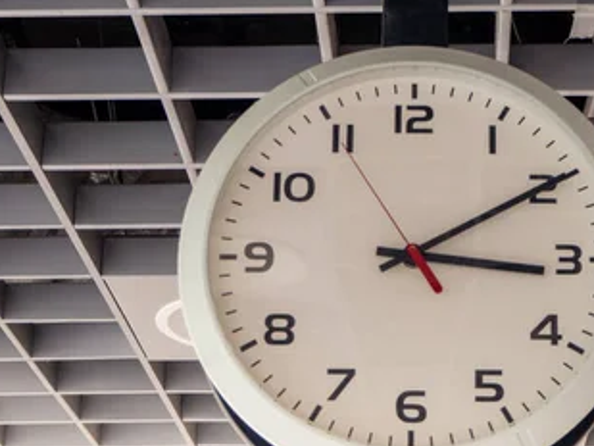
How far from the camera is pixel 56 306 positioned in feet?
12.5

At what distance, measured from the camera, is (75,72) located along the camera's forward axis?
9.16 ft

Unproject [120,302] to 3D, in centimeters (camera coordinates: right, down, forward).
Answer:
(-52, 24, 365)

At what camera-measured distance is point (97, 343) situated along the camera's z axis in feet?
13.3

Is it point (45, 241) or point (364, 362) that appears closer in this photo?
point (364, 362)

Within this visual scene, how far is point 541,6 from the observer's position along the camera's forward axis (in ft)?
7.95

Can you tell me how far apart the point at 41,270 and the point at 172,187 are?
55cm

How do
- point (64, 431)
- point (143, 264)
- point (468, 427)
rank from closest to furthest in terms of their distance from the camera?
point (468, 427), point (143, 264), point (64, 431)

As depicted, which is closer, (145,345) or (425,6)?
(425,6)

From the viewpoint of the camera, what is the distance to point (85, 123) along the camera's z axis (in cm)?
311

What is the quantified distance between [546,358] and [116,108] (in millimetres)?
1919

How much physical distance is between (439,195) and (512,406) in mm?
297

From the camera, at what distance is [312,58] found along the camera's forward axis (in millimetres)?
2730

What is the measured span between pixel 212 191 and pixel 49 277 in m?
2.07

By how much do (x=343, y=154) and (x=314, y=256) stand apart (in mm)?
150

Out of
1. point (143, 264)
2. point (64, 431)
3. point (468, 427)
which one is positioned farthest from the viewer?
point (64, 431)

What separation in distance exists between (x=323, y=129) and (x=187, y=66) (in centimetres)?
116

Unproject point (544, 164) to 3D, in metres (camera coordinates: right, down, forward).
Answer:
(0.33, -0.08, 1.62)

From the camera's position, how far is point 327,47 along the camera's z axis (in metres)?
2.61

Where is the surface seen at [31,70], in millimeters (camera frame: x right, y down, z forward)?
(-594, -344, 2793)

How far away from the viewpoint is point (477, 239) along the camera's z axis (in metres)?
1.59

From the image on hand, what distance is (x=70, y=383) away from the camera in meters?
4.31
